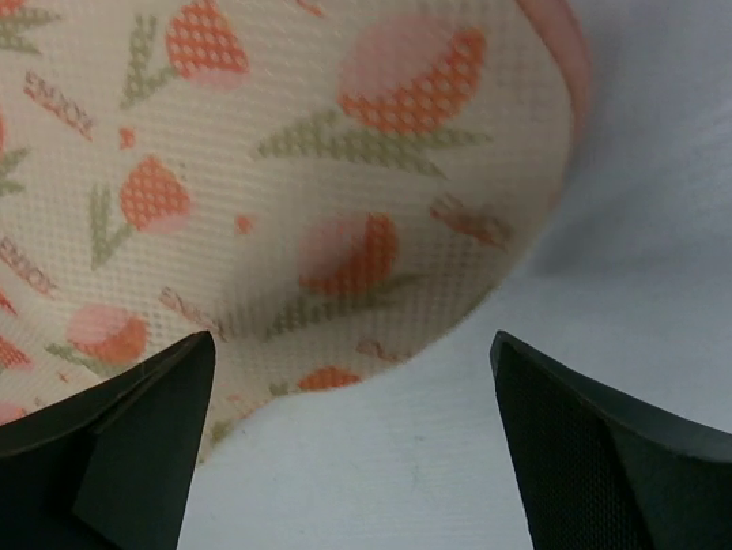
1. Let me know whether the point at (x=449, y=296) is farther from the camera than 30 cm.
(1) Yes
(2) No
(2) No
2. Let me know whether the point at (x=448, y=181) is farther from the camera than 8 cm.
(1) Yes
(2) No
(1) Yes
3. Let me know whether the point at (x=572, y=462) is farther from the camera than 7 cm.
(1) No
(2) Yes
(2) Yes
4. Let me know whether the point at (x=584, y=511) is farther from the camera than 7 cm.
(1) No
(2) Yes
(2) Yes
5. Let me know whether the point at (x=468, y=272) is farther from the camera than 20 cm.
(1) Yes
(2) No
(2) No
6. Let me know whether the point at (x=631, y=214) is farther from the camera than 9.3 cm.
(1) No
(2) Yes
(2) Yes
7. Give the 3D distance separating the point at (x=584, y=511) and the point at (x=468, y=272).
(1) 36 cm
(2) 11 cm
(3) 20 cm
(4) 6 cm
(4) 6 cm
